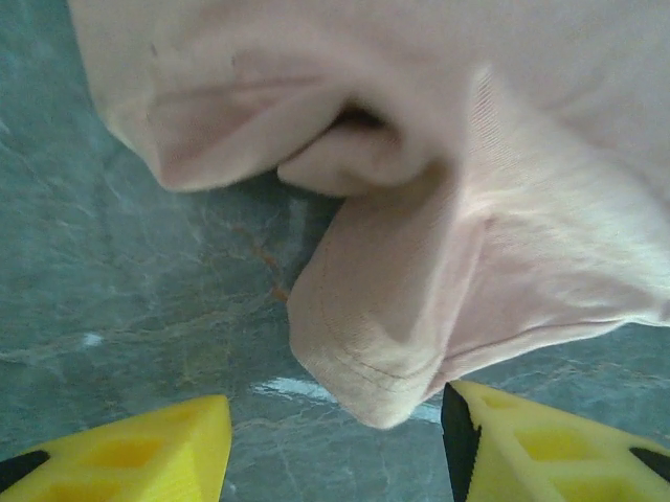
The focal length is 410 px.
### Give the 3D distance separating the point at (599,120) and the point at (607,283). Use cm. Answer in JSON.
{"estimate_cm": 6.1}

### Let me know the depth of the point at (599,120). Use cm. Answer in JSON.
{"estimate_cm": 15.0}

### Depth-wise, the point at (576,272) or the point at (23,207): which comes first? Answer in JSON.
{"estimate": "point at (23,207)"}

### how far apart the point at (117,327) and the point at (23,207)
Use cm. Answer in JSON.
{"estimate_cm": 4.3}

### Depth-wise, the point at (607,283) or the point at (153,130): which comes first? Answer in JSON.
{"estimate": "point at (153,130)"}

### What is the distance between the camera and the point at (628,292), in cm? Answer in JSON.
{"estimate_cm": 15.6}

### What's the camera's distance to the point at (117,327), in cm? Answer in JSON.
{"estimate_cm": 12.5}

